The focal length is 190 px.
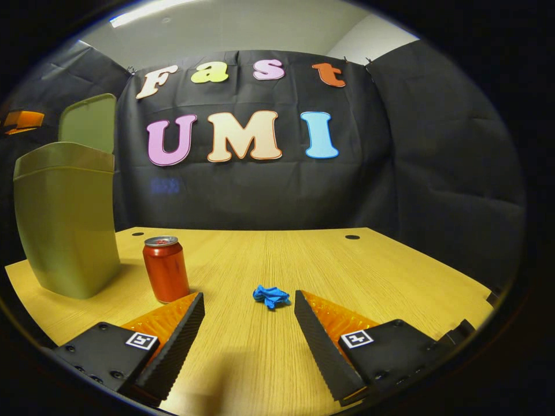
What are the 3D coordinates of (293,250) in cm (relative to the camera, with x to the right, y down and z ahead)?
(4.8, 13.0, 51.2)

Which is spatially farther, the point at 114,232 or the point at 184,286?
the point at 114,232

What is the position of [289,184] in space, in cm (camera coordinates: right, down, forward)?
(5.8, -12.4, 85.2)

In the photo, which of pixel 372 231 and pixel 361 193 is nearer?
pixel 372 231

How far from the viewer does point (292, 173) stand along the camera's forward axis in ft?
2.788

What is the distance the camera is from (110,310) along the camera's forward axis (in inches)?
5.93

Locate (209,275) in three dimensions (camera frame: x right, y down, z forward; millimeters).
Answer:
(-129, 148, 328)

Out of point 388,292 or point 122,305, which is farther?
point 388,292

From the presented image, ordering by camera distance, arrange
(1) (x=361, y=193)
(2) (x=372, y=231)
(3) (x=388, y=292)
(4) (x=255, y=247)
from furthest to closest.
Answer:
1. (1) (x=361, y=193)
2. (2) (x=372, y=231)
3. (4) (x=255, y=247)
4. (3) (x=388, y=292)

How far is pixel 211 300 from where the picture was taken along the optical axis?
0.798 feet

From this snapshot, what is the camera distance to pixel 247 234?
683 millimetres

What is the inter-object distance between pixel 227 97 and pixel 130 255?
95.0 centimetres

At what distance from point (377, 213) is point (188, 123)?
1.091m

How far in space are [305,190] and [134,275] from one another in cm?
74.8

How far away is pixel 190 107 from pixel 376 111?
1024 mm

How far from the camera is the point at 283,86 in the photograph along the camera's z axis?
0.848 metres

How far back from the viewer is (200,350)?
132 millimetres

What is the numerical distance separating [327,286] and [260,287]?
0.125 m

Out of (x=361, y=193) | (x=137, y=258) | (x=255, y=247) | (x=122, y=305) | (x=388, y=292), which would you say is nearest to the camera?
(x=122, y=305)

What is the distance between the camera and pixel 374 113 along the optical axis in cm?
84.7

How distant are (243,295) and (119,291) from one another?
22.4 centimetres

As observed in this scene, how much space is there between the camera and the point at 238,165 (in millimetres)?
842

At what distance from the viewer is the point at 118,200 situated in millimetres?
810
